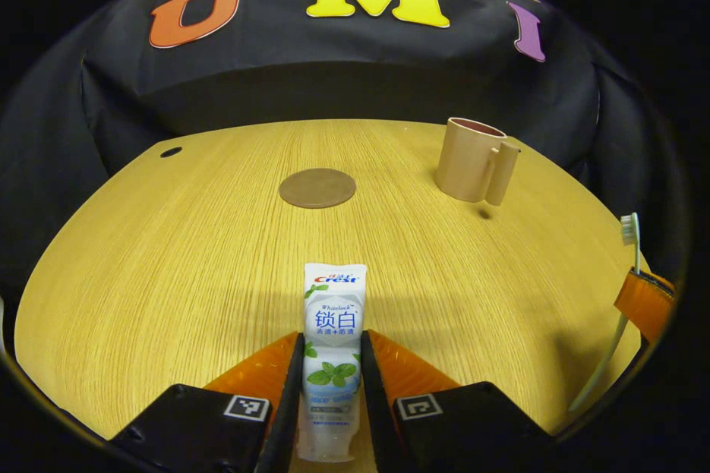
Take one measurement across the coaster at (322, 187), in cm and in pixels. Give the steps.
Physical span ≈ 9.3 cm
Edges: (279, 187), (355, 187)
Span in pixels = 355 − 279 = 76 px
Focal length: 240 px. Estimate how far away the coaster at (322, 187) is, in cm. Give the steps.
Distance = focal length × physical span ÷ span in pixels = 240 × 9.3 ÷ 76 = 29.4 cm
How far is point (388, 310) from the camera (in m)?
0.164
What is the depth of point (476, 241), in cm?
21.5
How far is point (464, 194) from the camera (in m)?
0.256
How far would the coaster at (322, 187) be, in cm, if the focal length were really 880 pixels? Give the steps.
Distance = focal length × physical span ÷ span in pixels = 880 × 9.3 ÷ 76 = 107.7 cm
